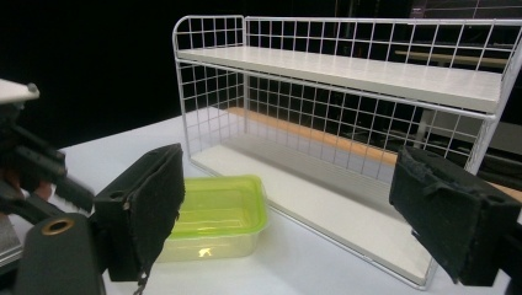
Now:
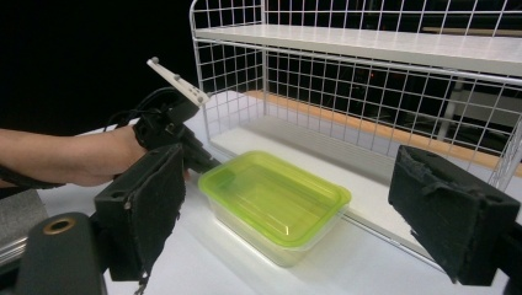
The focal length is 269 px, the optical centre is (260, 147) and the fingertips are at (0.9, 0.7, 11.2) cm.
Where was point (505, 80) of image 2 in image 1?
[460, 112]
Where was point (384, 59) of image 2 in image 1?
[356, 88]
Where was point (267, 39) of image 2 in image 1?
[248, 64]
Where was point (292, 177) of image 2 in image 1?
[271, 196]
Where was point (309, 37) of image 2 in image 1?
[288, 63]
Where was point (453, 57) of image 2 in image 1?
[415, 89]
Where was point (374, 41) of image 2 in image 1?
[348, 69]
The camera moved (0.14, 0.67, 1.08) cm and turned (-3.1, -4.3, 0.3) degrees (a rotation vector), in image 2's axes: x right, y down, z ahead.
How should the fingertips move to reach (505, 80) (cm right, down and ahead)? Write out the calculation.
Match in image 1: (460, 112)
Lens distortion: small, but the point shifts too little to triangulate reliably
Depth by eye ≈ 19.4 cm
Right of the camera ≈ 17.9 cm
Down from the camera ≈ -4.9 cm
Offset = (right, down, depth) - fingertips = (17.9, -4.9, 19.4) - (0.9, 0.7, 11.2) = (17.0, -5.6, 8.2) cm
If I closed now, would that point be between the fingertips? no
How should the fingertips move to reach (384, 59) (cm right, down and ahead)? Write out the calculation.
Match in image 1: (356, 88)
Lens distortion: small
With the camera's turn undone = (356, 88) rotated by (3.1, 4.3, -0.3) degrees = (381, 70)
Disparity in y = 70 - 59 = 11 px
Pixels from centre = 70 - 147 = -77 px
Depth = (focal length × move down - pixels from centre × move ahead) / disparity = (269 × 0.67 - (-77) × 1.08) / 11 = (180.23 - (-83.16)) / 11 = 263.39 / 11 = 23.9 cm
Right of the camera = (x - centre x) × depth / focal length = (384 - 260) × 23.9 / 269 = 11.0 cm
Down from the camera = (y - centre y) × depth / focal length = (59 - 147) × 23.9 / 269 = -7.8 cm
Offset = (right, down, depth) - fingertips = (11.0, -7.8, 23.9) - (0.9, 0.7, 11.2) = (10.1, -8.5, 12.7) cm
If I closed now, would that point be between the fingertips? no
